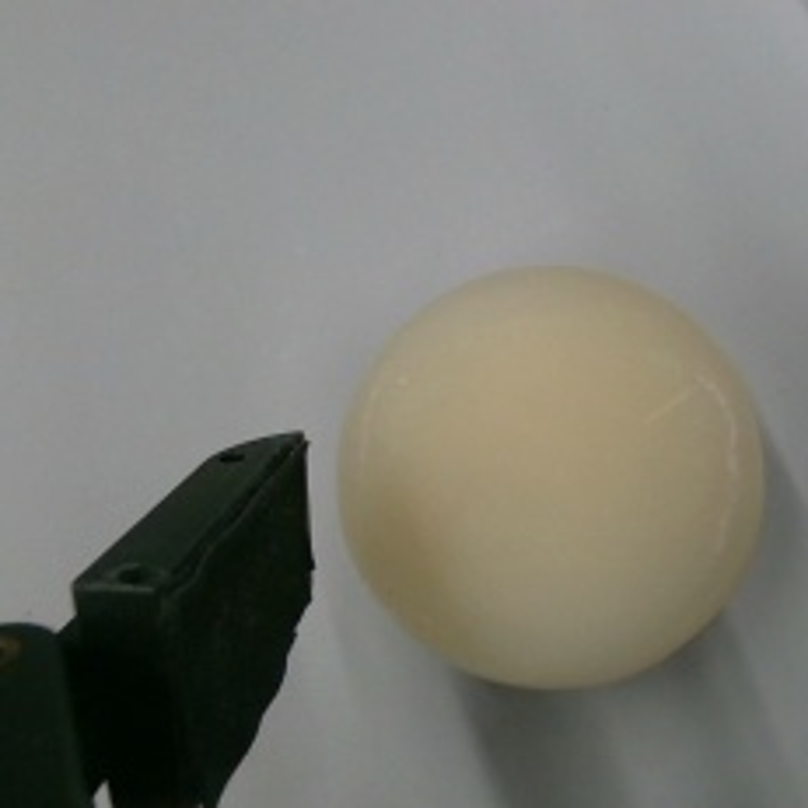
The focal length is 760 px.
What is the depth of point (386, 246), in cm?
16.2
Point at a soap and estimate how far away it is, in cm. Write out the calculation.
Position in the image: (550, 473)
Endpoints: (403, 327), (702, 627)
Span in the image = sqrt((702 - 403)**2 + (627 - 327)**2) = 424 px
Physical span ~ 6.5 cm
Distance from the camera = focal length * physical span / span in the image = 760 * 6.5 / 424 = 11.7 cm
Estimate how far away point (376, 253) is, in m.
0.162
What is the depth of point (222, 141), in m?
0.172
